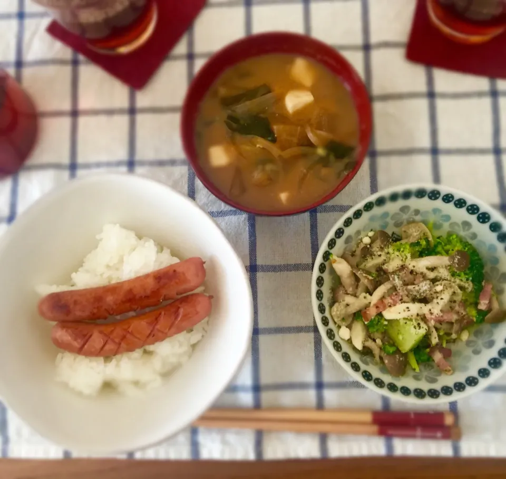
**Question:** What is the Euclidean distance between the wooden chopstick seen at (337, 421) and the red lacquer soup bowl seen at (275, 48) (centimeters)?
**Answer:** 24.7

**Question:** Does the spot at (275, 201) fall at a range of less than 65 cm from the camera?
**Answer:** Yes.

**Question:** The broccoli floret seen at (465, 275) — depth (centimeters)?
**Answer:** 46.2

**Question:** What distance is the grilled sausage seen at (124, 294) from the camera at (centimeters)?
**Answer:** 44.1

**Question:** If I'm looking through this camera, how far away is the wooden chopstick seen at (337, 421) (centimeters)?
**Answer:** 48.0

